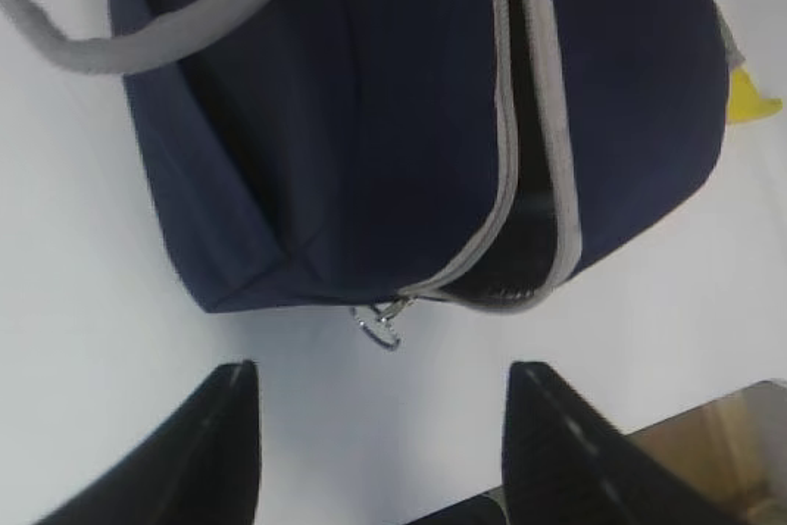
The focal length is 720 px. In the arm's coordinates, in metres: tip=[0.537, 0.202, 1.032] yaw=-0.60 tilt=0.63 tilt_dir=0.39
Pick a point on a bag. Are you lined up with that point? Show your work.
Bag: pixel (400, 88)
Spot straight below the gripper: (177, 355)
Error right in the image ≈ 0.024 m
Error up in the image ≈ 0.075 m
Image right, in the arm's axes = (cos(yaw), sin(yaw)) = (cos(-0.60), sin(-0.60)) = (0.825, -0.565)
Image up, in the arm's axes = (-sin(yaw), cos(yaw)) = (0.565, 0.825)
Move = error right × image right + error up × image up = 0.024 × (0.825, -0.565) + 0.075 × (0.565, 0.825) = (0.062, 0.048) m
Goal = tip + move = (0.537, 0.202) + (0.062, 0.048) = (0.599, 0.250) m
Length of the move = √(0.062² + 0.048²) = 0.078 m
Lined up (within 0.02 m)? 0.078 ≥ 0.02, so no
